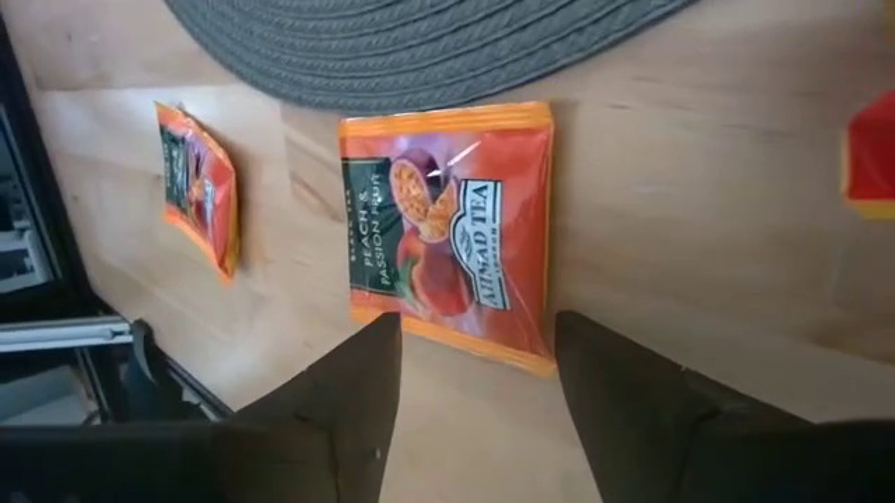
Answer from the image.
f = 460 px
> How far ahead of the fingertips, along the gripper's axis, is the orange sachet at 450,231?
1.2 cm
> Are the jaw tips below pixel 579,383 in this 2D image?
No
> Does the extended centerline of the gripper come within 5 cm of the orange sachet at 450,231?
Yes
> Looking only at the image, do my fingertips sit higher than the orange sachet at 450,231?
No
